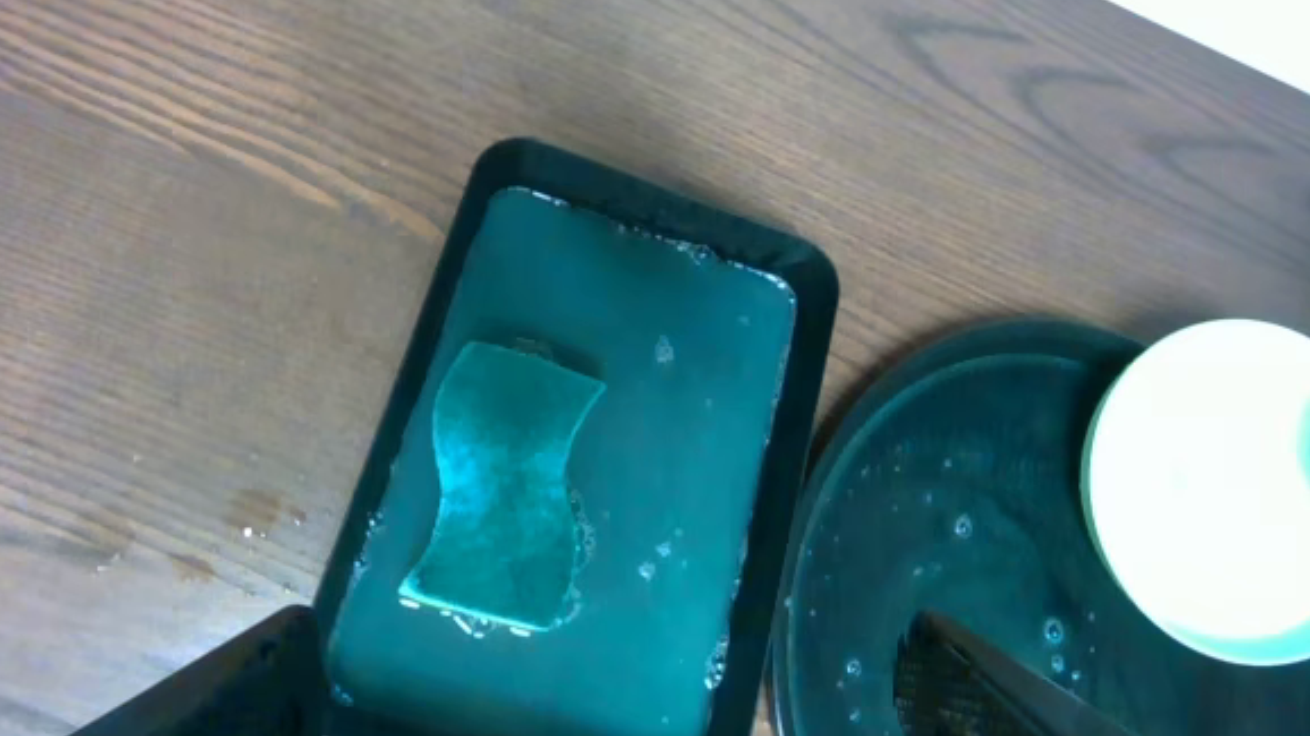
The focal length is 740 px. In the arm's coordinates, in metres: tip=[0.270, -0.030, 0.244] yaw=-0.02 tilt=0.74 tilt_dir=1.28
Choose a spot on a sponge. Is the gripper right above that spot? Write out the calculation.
Sponge: pixel (506, 481)
Going straight down, the gripper lands at: (484, 600)
Offset right in the image ≈ 0.007 m
Offset up in the image ≈ 0.049 m
Image right, in the arm's axes = (cos(yaw), sin(yaw)) = (cos(-0.02), sin(-0.02)) = (1.000, -0.020)
Image up, in the arm's axes = (-sin(yaw), cos(yaw)) = (0.020, 1.000)
Move = offset right × image right + offset up × image up = 0.007 × (1.000, -0.020) + 0.049 × (0.020, 1.000) = (0.008, 0.049) m
New position = tip + move = (0.270, -0.030) + (0.008, 0.049) = (0.278, 0.019) m
Length of the move = √(0.008² + 0.049²) = 0.050 m
Lined up (within 0.02 m)? 0.050 ≥ 0.02, so no
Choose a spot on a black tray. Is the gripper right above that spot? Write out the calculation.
Black tray: pixel (948, 574)
Going straight down, the gripper lands at: (484, 600)
Offset right in the image ≈ 0.239 m
Offset up in the image ≈ 0.012 m
Image right, in the arm's axes = (cos(yaw), sin(yaw)) = (cos(-0.02), sin(-0.02)) = (1.000, -0.020)
Image up, in the arm's axes = (-sin(yaw), cos(yaw)) = (0.020, 1.000)
Move = offset right × image right + offset up × image up = 0.239 × (1.000, -0.020) + 0.012 × (0.020, 1.000) = (0.239, 0.007) m
New position = tip + move = (0.270, -0.030) + (0.239, 0.007) = (0.509, -0.023) m
Length of the move = √(0.239² + 0.007²) = 0.239 m
Lined up (within 0.02 m)? 0.239 ≥ 0.02, so no
